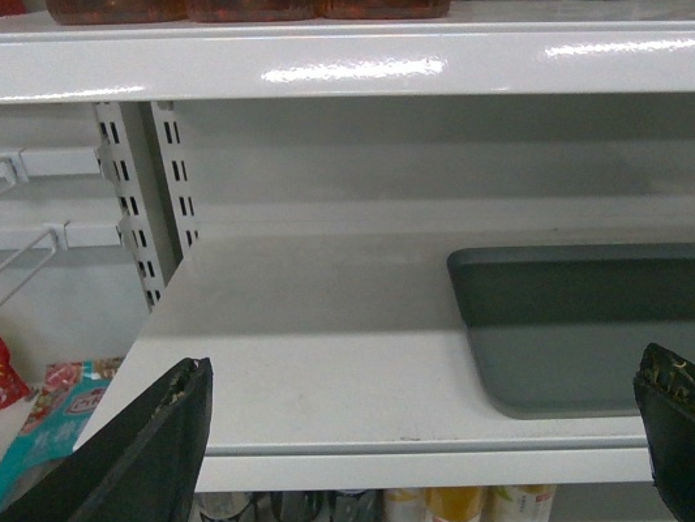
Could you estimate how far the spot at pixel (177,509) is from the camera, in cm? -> 9.4 centimetres, roughly.
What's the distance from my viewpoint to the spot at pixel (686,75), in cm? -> Somewhere near 24.4 centimetres.
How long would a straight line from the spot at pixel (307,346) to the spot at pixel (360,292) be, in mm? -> The distance is about 100 millimetres.
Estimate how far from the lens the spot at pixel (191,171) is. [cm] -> Around 65.2 centimetres.
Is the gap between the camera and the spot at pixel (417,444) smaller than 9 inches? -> no
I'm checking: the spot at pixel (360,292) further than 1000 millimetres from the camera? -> no
